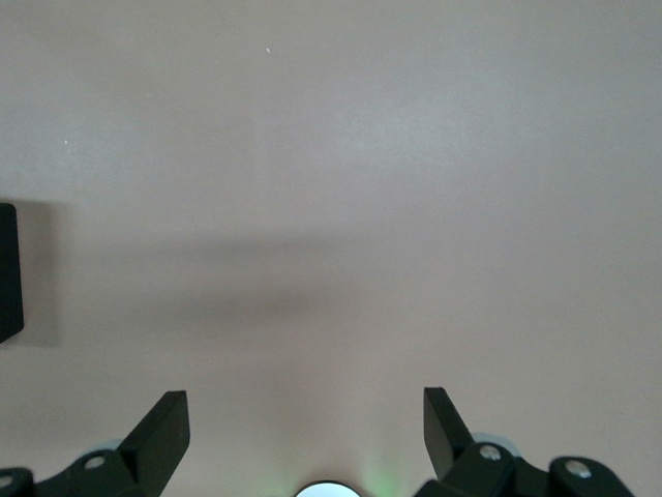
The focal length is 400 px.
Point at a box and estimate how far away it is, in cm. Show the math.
Location: (9, 270)
Edge pixels: (12, 205), (12, 337)
Size in pixels = 337 - 205 = 132 px
Physical size ≈ 21.5 cm
Distance = focal length * physical size / size in pixels = 400 * 21.5 / 132 = 65.2 cm
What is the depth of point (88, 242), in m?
0.657
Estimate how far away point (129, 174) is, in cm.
63.4
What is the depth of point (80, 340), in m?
0.689
